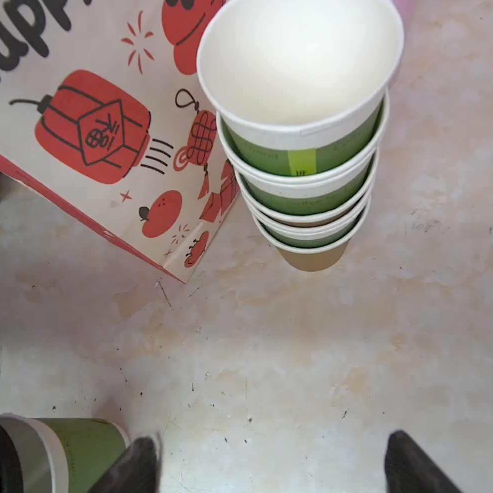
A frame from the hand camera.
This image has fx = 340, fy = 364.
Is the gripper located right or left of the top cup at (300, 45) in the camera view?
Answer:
left
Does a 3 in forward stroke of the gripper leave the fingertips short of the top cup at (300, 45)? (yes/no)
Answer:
yes
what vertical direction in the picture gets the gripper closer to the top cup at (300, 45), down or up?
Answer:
up
